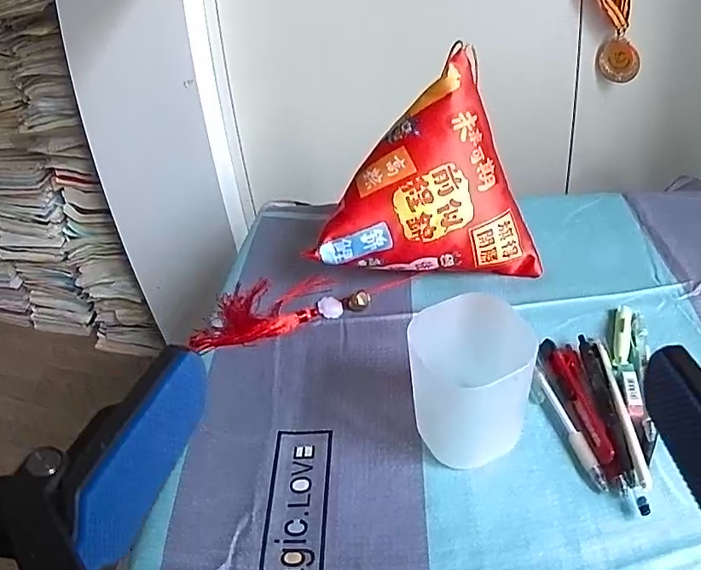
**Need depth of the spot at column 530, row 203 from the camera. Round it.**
~0.55 m

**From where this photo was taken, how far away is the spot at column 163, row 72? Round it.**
~0.67 m

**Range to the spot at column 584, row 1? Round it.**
~0.57 m

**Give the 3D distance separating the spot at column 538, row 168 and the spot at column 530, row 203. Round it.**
~0.23 m

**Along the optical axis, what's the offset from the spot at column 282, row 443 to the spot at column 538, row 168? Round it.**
~0.39 m

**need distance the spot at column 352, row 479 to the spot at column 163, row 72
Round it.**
~0.60 m

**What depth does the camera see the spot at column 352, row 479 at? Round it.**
~0.33 m

